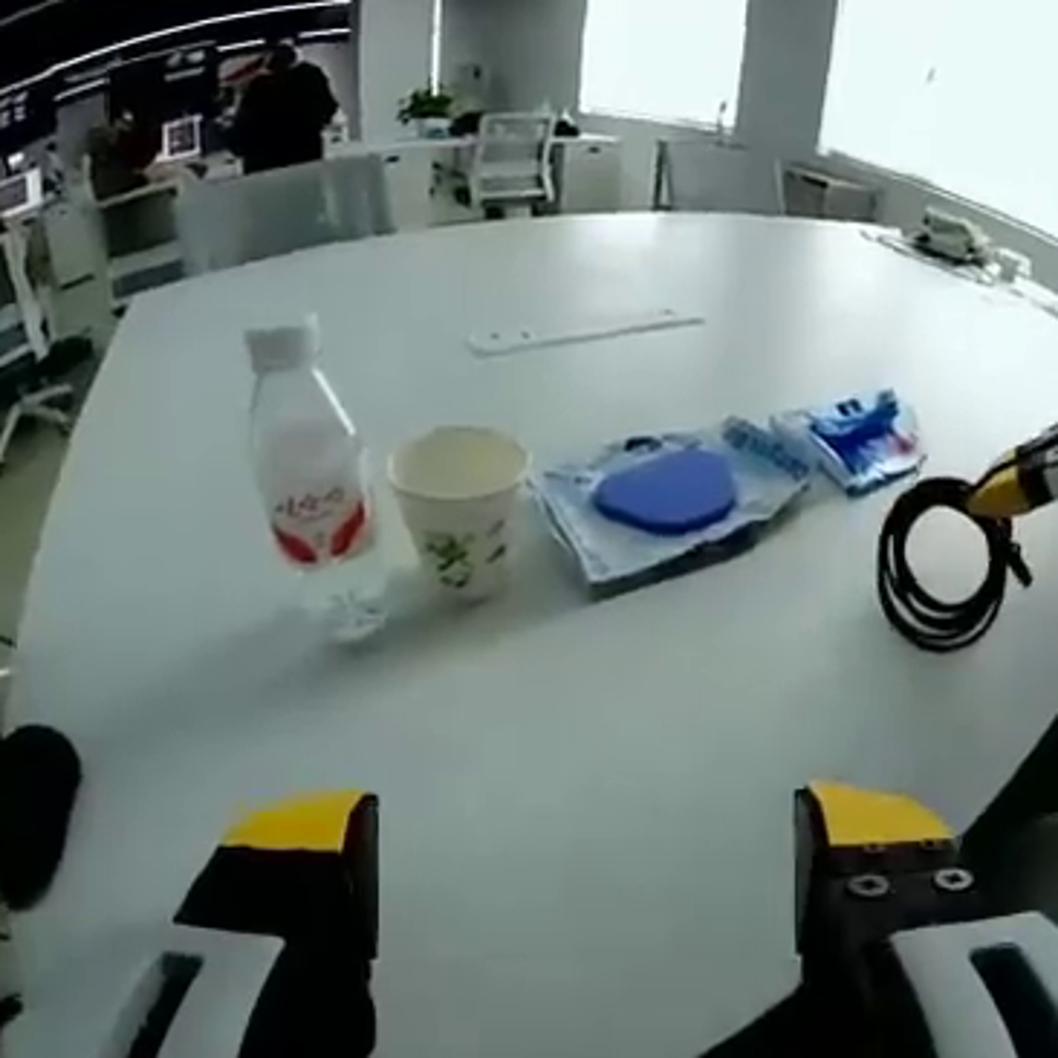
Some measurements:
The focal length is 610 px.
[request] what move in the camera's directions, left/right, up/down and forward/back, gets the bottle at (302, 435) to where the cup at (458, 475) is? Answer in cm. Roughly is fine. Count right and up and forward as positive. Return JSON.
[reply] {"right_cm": 5, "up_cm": -1, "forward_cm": 10}
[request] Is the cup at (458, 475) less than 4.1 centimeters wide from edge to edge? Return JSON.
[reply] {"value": false}
